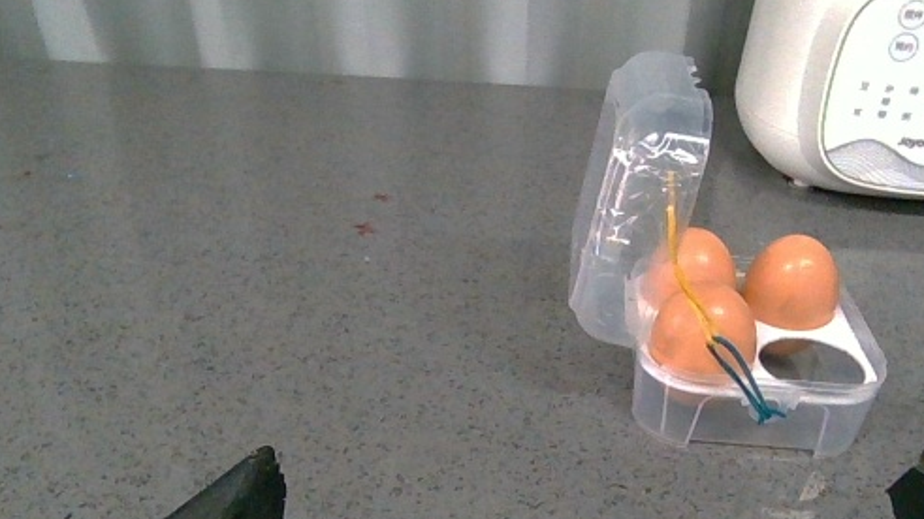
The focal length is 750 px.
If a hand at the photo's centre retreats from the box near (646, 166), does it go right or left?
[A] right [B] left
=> B
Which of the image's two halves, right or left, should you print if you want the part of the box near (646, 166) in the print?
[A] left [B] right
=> B
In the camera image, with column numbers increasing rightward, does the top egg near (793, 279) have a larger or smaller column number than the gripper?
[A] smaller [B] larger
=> B
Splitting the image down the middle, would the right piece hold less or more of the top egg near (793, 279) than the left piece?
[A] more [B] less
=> A
